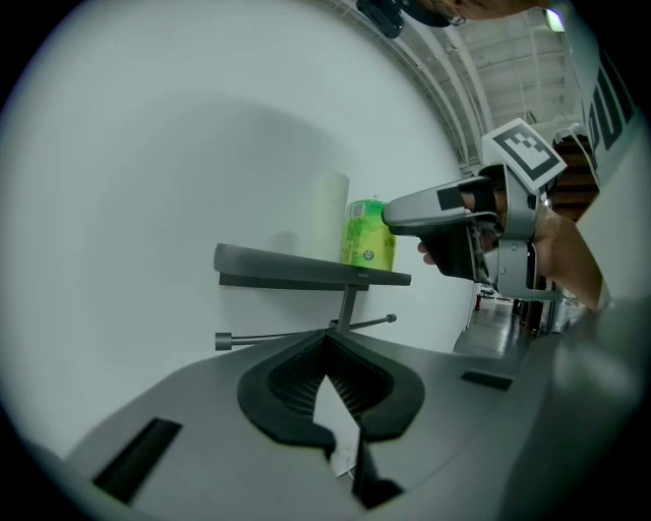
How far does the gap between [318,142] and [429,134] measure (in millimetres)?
756

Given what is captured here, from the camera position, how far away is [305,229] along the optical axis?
23.3 cm

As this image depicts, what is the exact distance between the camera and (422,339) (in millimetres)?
540

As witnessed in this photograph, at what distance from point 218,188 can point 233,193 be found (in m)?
0.021

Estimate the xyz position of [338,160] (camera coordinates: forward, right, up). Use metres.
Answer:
(0.260, 0.025, 0.189)

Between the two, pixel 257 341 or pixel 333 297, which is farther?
pixel 333 297

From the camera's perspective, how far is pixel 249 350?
73 millimetres

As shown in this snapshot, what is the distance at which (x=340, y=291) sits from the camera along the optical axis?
27.7cm

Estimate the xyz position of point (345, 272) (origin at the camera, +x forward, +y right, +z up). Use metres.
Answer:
(0.156, 0.021, -0.013)

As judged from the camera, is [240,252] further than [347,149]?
No

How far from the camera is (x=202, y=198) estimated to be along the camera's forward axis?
0.496 feet

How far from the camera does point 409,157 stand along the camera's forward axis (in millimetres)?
415

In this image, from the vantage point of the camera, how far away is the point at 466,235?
0.136 metres

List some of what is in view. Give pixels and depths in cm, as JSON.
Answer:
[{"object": "bare holder rod", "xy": [256, 339], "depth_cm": 12.9}, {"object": "shelf", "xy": [295, 266], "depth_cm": 12.5}, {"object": "roll", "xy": [369, 235], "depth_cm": 21.0}]

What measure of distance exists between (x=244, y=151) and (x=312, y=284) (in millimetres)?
222

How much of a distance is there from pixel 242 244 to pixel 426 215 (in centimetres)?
20.6

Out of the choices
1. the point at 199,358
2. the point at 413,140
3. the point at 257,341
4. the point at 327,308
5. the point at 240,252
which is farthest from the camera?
the point at 413,140

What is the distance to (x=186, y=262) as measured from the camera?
0.478ft
